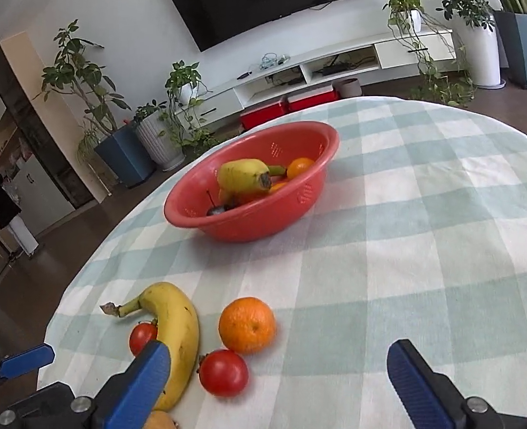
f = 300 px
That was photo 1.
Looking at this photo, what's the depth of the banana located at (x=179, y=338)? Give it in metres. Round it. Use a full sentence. Measured from the camera, the banana located at (x=179, y=338) is 0.2 m away.
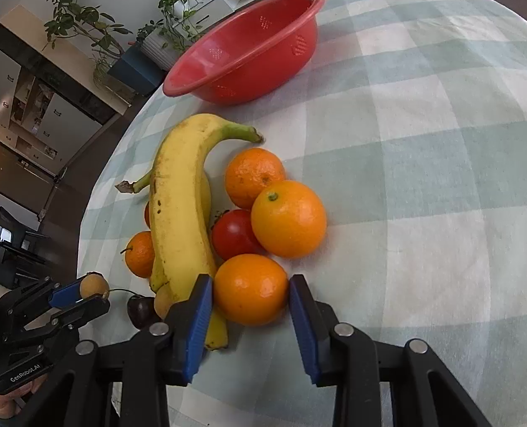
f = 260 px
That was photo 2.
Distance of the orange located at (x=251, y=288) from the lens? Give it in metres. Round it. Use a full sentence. Along the camera's viewing axis, the orange located at (x=251, y=288) is 0.1 m out.
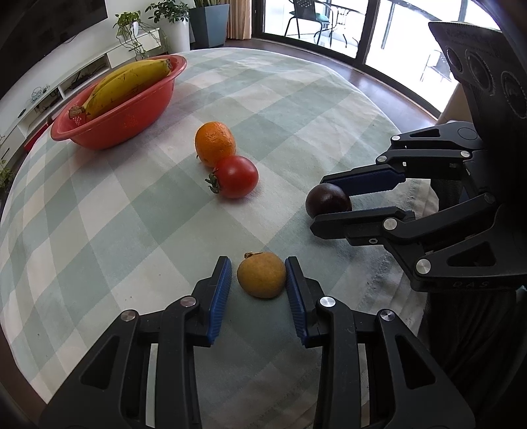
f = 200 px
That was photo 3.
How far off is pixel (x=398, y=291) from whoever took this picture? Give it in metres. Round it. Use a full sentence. Looking through the camera, pixel (x=398, y=291) is about 0.1 m away.
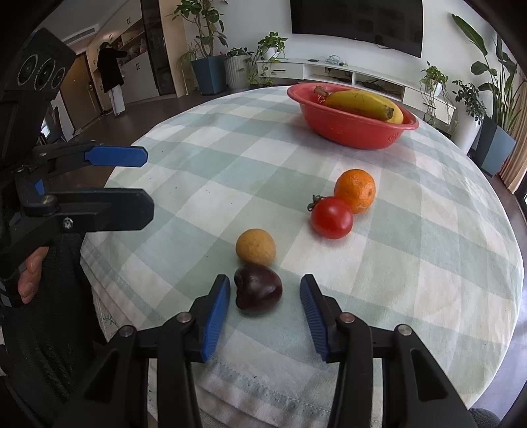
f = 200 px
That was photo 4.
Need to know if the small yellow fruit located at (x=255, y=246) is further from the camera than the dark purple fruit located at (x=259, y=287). Yep.
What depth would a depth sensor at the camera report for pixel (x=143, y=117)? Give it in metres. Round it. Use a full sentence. Along the camera's viewing axis, pixel (x=143, y=117) is 2.0 m out.
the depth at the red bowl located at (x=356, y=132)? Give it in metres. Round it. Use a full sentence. In camera coordinates, the red bowl located at (x=356, y=132) has a depth of 0.2 m.
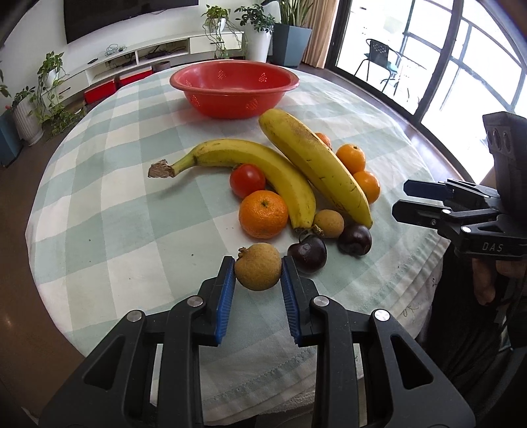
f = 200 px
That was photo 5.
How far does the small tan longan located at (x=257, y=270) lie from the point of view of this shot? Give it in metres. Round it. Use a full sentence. The depth of the small tan longan located at (x=257, y=270) is 0.1 m.
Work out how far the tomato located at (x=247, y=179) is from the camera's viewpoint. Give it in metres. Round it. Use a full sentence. Relative to the camera, the tomato located at (x=247, y=179) sits at a depth of 0.2 m.
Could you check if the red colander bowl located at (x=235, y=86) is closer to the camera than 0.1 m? Nope.
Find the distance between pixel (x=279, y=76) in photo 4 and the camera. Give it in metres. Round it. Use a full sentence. Pixel (x=279, y=76) in photo 4 has a depth from the camera of 1.6 m.
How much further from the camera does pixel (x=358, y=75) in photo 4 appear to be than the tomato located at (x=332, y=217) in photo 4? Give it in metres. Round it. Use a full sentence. From the viewpoint, pixel (x=358, y=75) in photo 4 is farther than the tomato located at (x=332, y=217) in photo 4 by approximately 1.3 m.
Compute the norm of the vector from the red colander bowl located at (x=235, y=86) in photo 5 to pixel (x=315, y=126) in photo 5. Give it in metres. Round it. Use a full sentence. The actual distance between the red colander bowl located at (x=235, y=86) in photo 5 and pixel (x=315, y=126) in photo 5 is close to 0.2 m.
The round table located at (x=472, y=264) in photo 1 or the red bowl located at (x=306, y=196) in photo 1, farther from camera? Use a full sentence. Of the round table located at (x=472, y=264) in photo 1 and the red bowl located at (x=306, y=196) in photo 1, the more remote from the camera is the red bowl.
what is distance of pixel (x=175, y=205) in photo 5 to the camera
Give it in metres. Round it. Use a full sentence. The estimated depth of pixel (x=175, y=205) in photo 5 from the camera is 0.2 m.
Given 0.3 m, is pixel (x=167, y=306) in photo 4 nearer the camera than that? Yep.
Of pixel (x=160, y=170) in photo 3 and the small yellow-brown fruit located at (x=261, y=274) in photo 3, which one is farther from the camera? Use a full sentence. Comparing the small yellow-brown fruit located at (x=261, y=274) in photo 3 with pixel (x=160, y=170) in photo 3, the object at greater depth is pixel (x=160, y=170) in photo 3.
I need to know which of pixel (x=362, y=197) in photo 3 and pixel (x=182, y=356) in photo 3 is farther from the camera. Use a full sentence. When pixel (x=362, y=197) in photo 3 and pixel (x=182, y=356) in photo 3 are compared by camera distance, the farther is pixel (x=362, y=197) in photo 3.
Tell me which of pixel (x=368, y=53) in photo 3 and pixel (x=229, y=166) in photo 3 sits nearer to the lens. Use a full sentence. Out of pixel (x=368, y=53) in photo 3 and pixel (x=229, y=166) in photo 3, closest to the camera is pixel (x=229, y=166) in photo 3.
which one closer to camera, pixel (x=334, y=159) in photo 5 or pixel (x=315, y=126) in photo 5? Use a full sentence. Of pixel (x=334, y=159) in photo 5 and pixel (x=315, y=126) in photo 5, the one in front from the camera's view is pixel (x=334, y=159) in photo 5.
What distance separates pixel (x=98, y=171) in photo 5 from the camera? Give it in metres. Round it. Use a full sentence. The z-distance from the camera to pixel (x=98, y=171) in photo 5 is 0.2 m.
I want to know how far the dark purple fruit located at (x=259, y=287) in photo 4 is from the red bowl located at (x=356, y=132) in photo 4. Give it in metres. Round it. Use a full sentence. The estimated distance from the red bowl located at (x=356, y=132) in photo 4 to the dark purple fruit located at (x=259, y=287) in photo 4 is 0.2 m.
